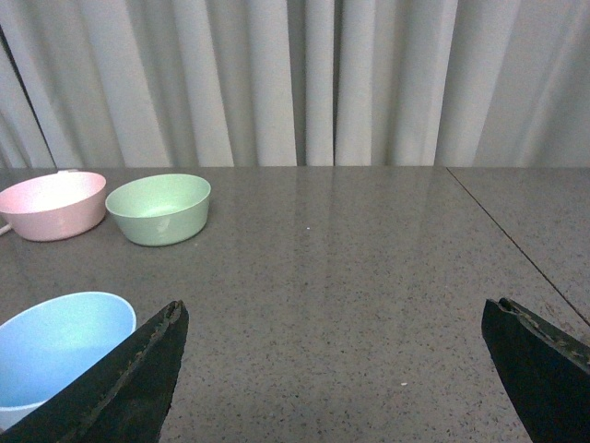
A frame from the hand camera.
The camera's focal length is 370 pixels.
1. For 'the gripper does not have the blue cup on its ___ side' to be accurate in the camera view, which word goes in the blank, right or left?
right
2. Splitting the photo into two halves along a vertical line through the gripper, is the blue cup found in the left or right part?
left
